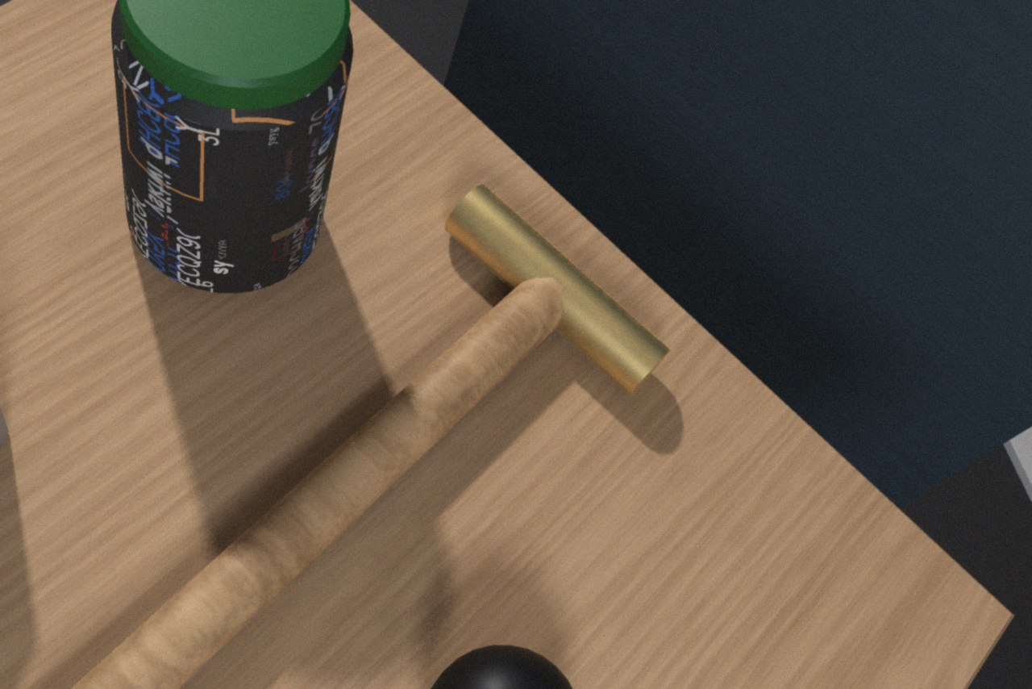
The nearer to the camera, of the spot at pixel (279,174) and the spot at pixel (730,488), is the spot at pixel (279,174).
From the camera, the spot at pixel (547,95) is more distant than the spot at pixel (383,420) by 0.48 m.
The range from the camera to the hammer at pixel (390,441) is 0.44 m.
Taking depth into account, the spot at pixel (547,95) and the hammer at pixel (390,441) are 0.55 m apart.
Ranking the spot at pixel (436,376) and the spot at pixel (701,309) by depth, the farther comes out as the spot at pixel (701,309).
The depth of the spot at pixel (372,565) is 0.44 m.
As the crow flies, the spot at pixel (383,420) to the spot at pixel (701,309) is 0.55 m.
The 3D distance between the spot at pixel (436,376) and the spot at pixel (730,488) comes to 0.14 m.
